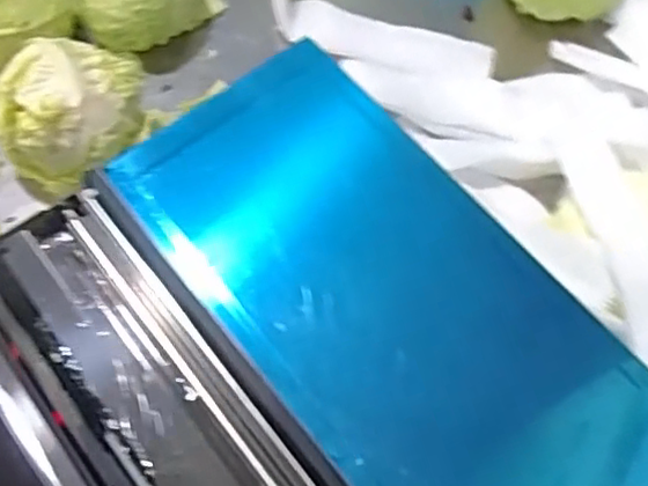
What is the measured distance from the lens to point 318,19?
2.334 ft

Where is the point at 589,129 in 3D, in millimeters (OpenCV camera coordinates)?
(235, -103, 672)

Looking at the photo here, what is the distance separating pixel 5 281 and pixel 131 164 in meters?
0.106

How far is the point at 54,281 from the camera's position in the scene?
0.417 meters

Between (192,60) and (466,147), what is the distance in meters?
0.274

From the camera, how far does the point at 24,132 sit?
0.554 m

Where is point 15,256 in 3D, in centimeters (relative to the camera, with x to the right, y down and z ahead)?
(-18.7, 0.8, 42.3)

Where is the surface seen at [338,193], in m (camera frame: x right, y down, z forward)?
(0.007, -0.033, 0.480)

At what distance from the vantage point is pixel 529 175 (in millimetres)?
624

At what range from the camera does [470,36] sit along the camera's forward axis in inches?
28.68

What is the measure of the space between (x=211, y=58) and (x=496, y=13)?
11.18 inches

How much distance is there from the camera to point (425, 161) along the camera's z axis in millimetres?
477

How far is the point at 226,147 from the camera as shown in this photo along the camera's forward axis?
468mm

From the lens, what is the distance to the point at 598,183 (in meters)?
0.674

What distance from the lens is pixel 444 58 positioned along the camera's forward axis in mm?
688
